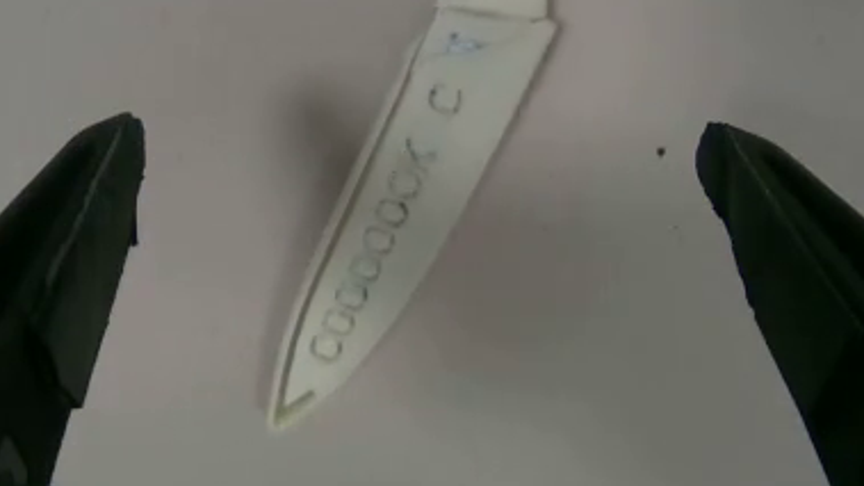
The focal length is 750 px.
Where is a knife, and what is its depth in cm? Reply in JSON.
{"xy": [473, 60], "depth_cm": 18.0}
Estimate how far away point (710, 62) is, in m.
0.179
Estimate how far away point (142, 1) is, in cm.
18.9
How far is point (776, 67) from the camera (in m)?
0.178
